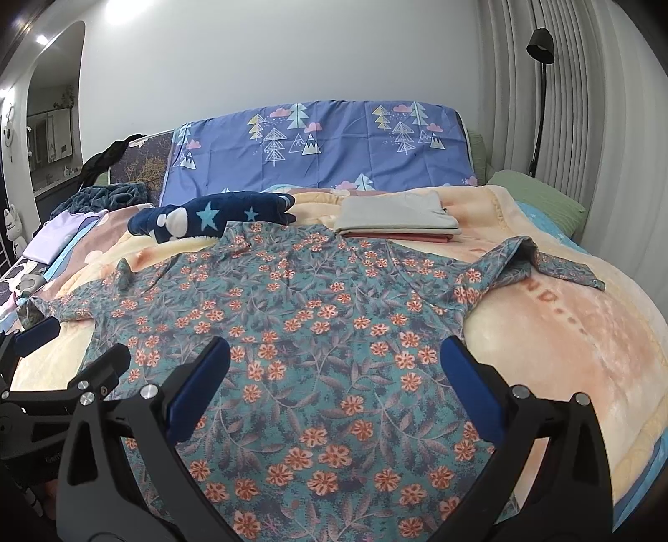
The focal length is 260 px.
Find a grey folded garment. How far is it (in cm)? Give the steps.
Pixel: (392, 215)
Opposite edges: (340, 212), (447, 213)
Apparent size = √((447 - 340)² + (213 - 212)²) = 107 px
Actual size ≈ 20.6 cm
Depth = focal length · actual size / apparent size = 260 · 20.6 / 107 = 50.1 cm
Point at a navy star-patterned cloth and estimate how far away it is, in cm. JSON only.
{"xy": [208, 215], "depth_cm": 44.2}
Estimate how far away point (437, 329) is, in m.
0.225
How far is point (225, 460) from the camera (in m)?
0.135
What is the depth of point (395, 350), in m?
0.215
